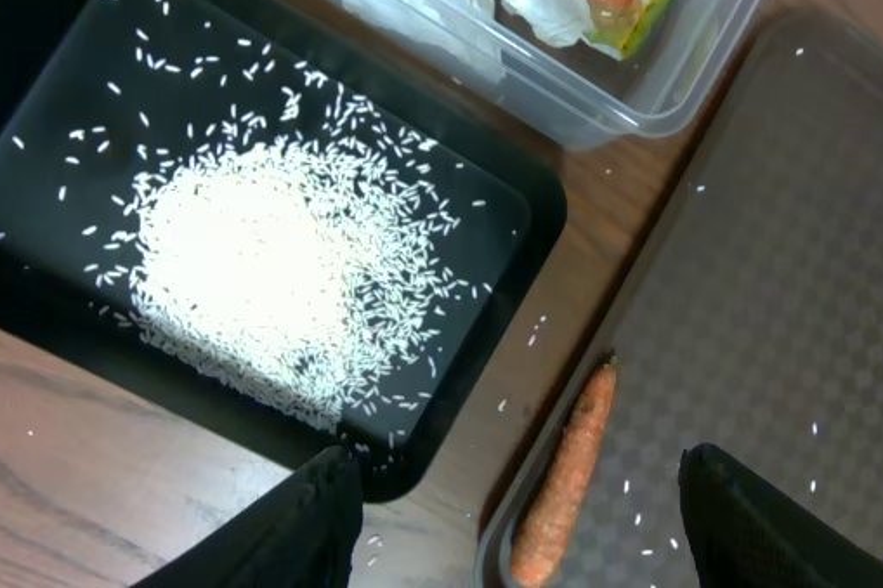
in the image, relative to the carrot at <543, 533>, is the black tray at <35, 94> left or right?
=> Left
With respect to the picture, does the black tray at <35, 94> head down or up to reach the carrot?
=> Down
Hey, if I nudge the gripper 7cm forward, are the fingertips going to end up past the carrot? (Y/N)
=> N
